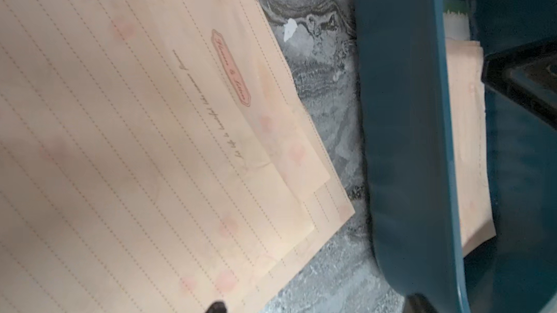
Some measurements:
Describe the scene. Pale peach sheets of paper with dotted lines and faint pink marks lie on a grey marbled surface. The top sheet has a line of handwriting and a reddish printed label shape. To the right is a dark blue bin with more paper inside.
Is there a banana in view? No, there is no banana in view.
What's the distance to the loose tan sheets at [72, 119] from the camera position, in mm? That's 122 mm.
